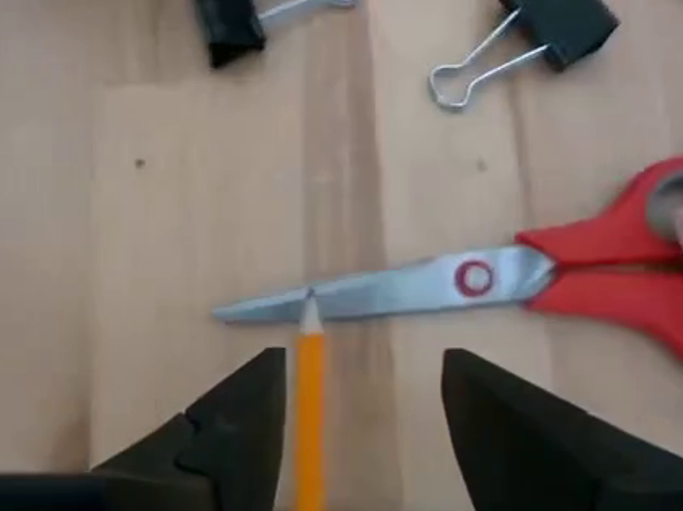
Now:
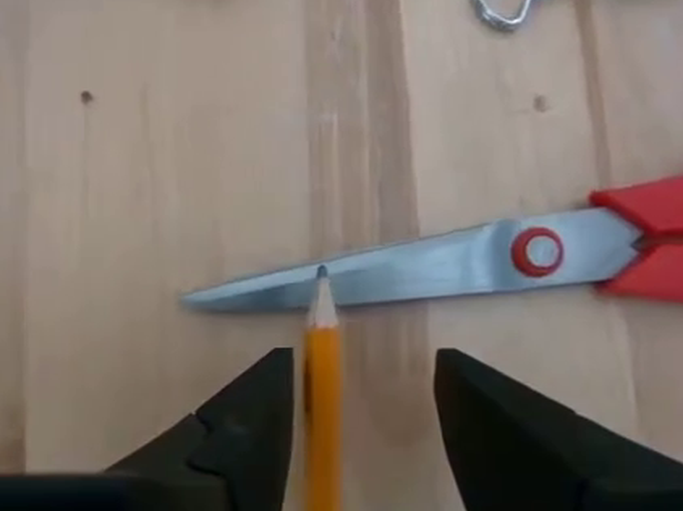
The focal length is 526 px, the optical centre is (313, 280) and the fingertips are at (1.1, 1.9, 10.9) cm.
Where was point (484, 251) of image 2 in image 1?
[434, 277]
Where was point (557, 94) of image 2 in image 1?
[494, 158]
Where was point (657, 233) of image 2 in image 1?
[565, 264]
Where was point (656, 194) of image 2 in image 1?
[563, 235]
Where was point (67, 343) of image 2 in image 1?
[122, 347]
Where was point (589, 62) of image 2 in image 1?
[519, 134]
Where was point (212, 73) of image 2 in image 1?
[234, 146]
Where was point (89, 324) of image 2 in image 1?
[138, 333]
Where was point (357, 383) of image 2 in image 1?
[337, 379]
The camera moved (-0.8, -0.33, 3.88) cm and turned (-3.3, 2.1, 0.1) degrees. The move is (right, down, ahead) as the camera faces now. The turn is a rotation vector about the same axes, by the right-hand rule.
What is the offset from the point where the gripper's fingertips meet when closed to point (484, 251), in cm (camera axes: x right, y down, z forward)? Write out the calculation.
Match in image 1: (434, 277)
Lens distortion: small
Corrected for the turn = (434, 277) rotated by (3.3, -2.1, -0.1) degrees = (414, 247)
Shift in x = 414 − 484 = -70 px
Pixels from centre = 414 − 313 = 101 px
Depth = (focal length × move right − pixels from centre × move ahead) ÷ shift = (526 × (-0.8) − 101 × 3.88) ÷ (-70) = (-420.8 − 391.88) ÷ (-70) = -812.68 ÷ (-70) = 11.6 cm
Right of the camera = (x − centre x) × depth ÷ focal length = (484 − 313) × 11.6 ÷ 526 = 3.8 cm
Down from the camera = (y − centre y) × depth ÷ focal length = (251 − 280) × 11.6 ÷ 526 = -0.6 cm
Offset = (right, down, depth) − fingertips = (3.8, -0.6, 11.6) − (1.1, 1.9, 10.9) = (2.7, -2.5, 0.7) cm
Is that point where the fingertips would close? no
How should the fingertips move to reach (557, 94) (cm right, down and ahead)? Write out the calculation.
Match in image 1: (494, 158)
Lens distortion: small
Corrected for the turn = (494, 158) rotated by (3.3, -2.1, -0.1) degrees = (475, 127)
Shift in x = 475 − 557 = -82 px
Pixels from centre = 475 − 313 = 162 px
Depth = (focal length × move right − pixels from centre × move ahead) ÷ shift = (526 × (-0.8) − 162 × 3.88) ÷ (-82) = (-420.8 − 628.56) ÷ (-82) = -1049.36 ÷ (-82) = 12.8 cm
Right of the camera = (x − centre x) × depth ÷ focal length = (557 − 313) × 12.8 ÷ 526 = 5.9 cm
Down from the camera = (y − centre y) × depth ÷ focal length = (94 − 280) × 12.8 ÷ 526 = -4.5 cm
Offset = (right, down, depth) − fingertips = (5.9, -4.5, 12.8) − (1.1, 1.9, 10.9) = (4.8, -6.4, 1.9) cm
Is that point where the fingertips would close? no
